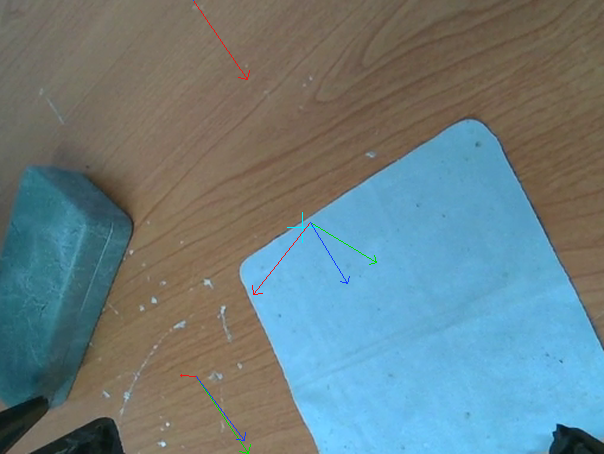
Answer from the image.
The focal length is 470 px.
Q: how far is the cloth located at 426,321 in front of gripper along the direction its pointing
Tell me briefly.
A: To be level with the cloth located at 426,321, the gripper must still advance 10.3 cm.
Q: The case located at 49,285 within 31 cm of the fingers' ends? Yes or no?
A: yes
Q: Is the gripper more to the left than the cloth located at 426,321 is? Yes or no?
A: yes
